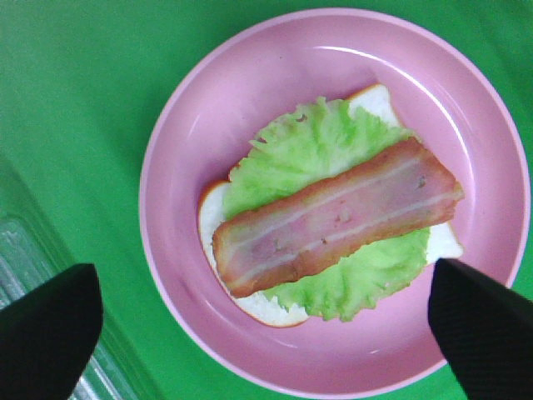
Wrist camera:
the sandwich camera depth (cm)	22
the sandwich width, estimated (cm)	13
the lettuce at x=315, y=142 camera depth (cm)	22
lens-to-plate distance (cm)	23
